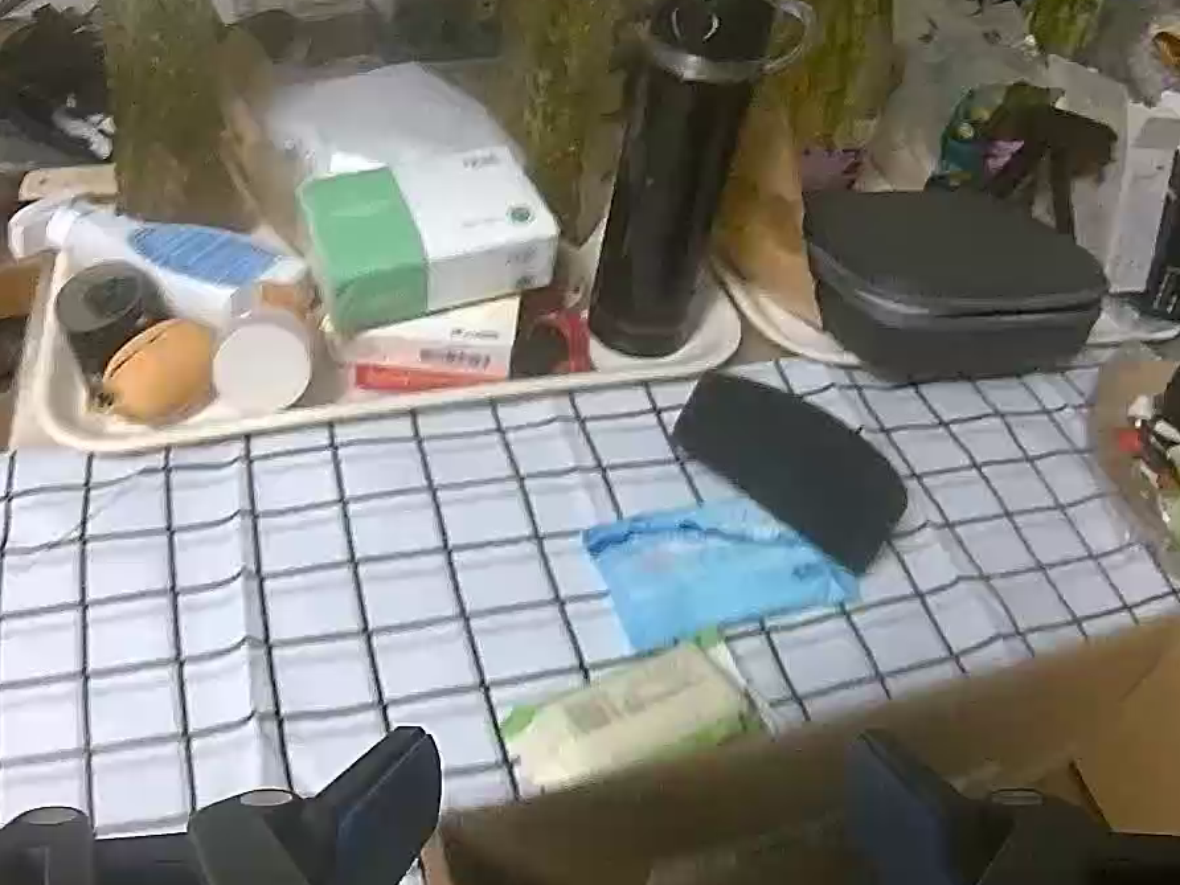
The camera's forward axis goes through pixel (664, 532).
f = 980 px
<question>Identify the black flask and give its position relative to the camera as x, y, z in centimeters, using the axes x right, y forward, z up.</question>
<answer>(2.2, 50.1, 19.5)</answer>
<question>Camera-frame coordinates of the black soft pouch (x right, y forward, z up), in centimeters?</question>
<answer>(7.3, 50.8, 2.7)</answer>
